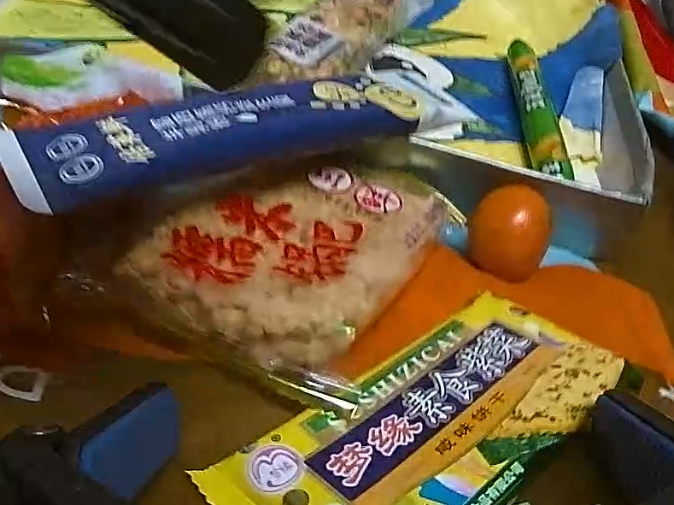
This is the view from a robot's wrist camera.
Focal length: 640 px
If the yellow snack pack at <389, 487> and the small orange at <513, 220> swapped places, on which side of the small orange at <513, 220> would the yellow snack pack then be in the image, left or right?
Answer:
right
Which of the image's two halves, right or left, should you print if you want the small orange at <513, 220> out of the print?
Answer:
left
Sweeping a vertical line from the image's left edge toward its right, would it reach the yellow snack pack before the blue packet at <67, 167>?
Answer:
no
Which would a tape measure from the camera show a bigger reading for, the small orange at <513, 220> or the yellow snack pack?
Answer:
the small orange
